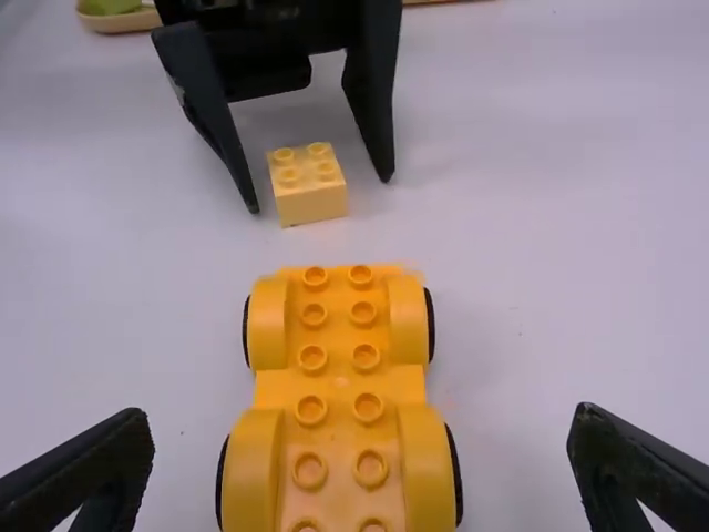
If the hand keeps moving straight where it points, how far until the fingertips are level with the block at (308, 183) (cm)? 11.9 cm
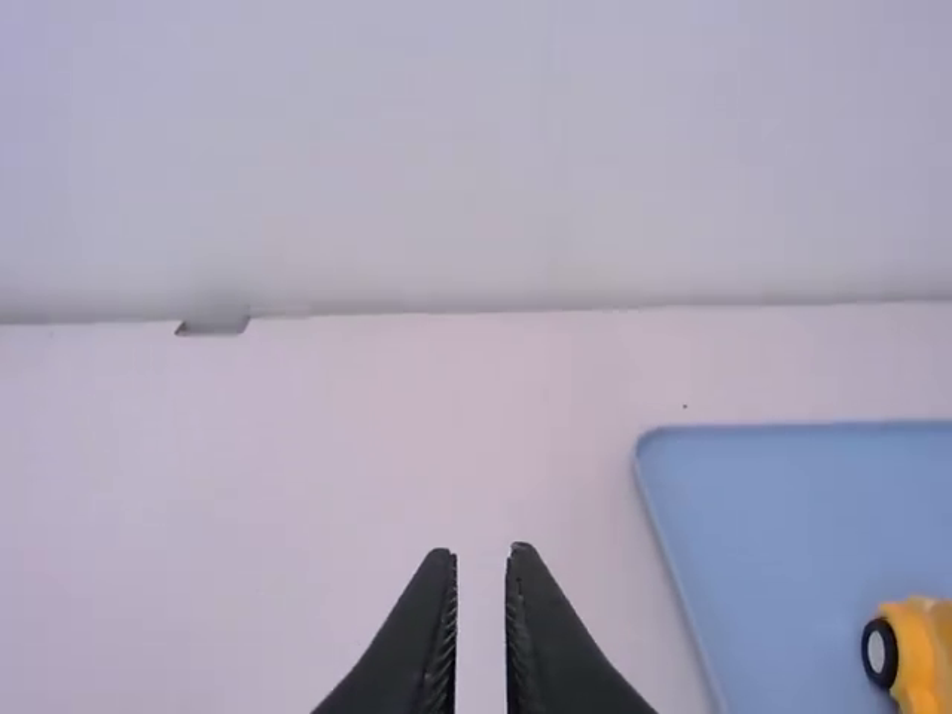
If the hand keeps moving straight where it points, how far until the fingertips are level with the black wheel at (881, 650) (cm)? 10.9 cm
